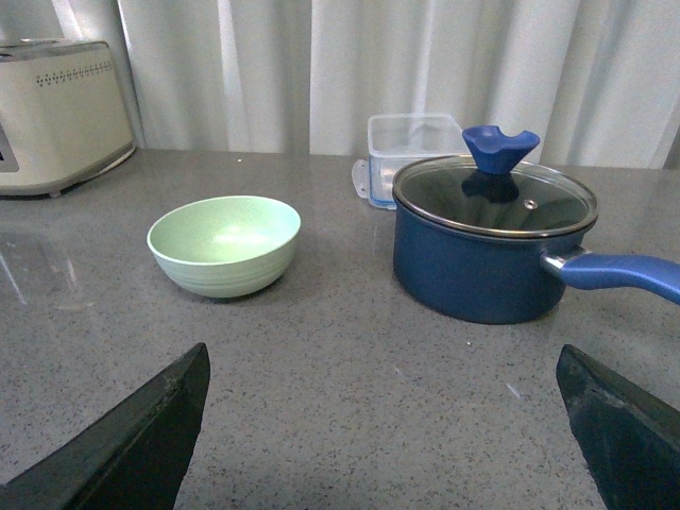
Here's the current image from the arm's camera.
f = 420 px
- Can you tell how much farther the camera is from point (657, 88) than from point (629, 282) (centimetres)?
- about 38.5 cm
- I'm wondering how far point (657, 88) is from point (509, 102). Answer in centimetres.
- about 22.0 cm
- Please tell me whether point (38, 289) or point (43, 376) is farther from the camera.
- point (38, 289)
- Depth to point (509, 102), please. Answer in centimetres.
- about 68.2 cm
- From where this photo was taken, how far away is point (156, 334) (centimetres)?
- about 34.9 cm
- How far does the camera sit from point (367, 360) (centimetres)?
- about 32.2 cm
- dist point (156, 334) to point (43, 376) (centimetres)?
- about 8.2 cm
